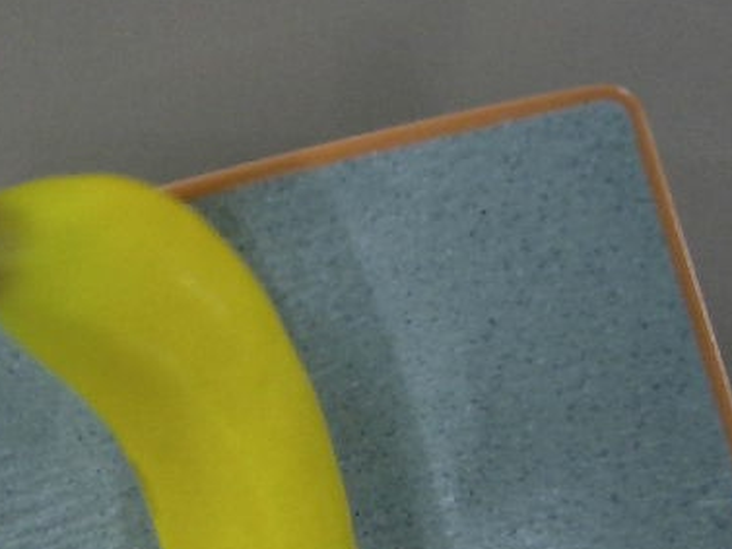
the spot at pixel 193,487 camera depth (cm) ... 17.9
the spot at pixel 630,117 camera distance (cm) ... 19.6
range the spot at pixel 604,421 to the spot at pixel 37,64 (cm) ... 17.9
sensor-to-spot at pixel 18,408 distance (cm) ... 19.3
